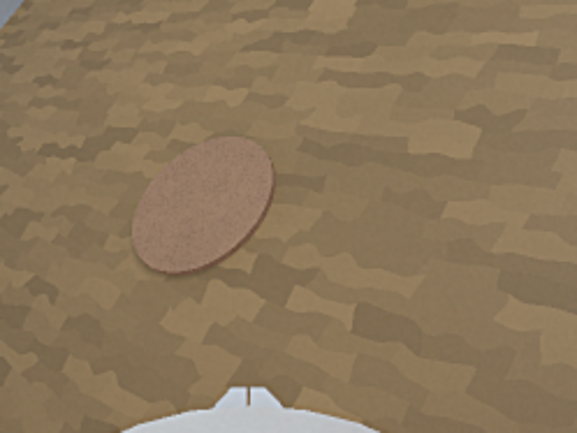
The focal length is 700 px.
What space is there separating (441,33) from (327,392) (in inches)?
8.49

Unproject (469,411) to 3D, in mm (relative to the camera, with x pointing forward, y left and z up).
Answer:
(276, -69, -74)

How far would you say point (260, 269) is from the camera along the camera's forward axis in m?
0.362

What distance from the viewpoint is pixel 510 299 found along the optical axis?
29.4cm

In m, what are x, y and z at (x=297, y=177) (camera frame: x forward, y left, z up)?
(0.387, -0.005, 0.022)

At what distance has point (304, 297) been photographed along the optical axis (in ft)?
1.114

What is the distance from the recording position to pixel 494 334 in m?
0.289

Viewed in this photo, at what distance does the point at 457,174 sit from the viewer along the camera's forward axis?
1.116 feet

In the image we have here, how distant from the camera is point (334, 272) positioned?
34.0 cm

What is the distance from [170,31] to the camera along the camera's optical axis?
54.1 cm

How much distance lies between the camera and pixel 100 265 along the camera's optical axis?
420mm
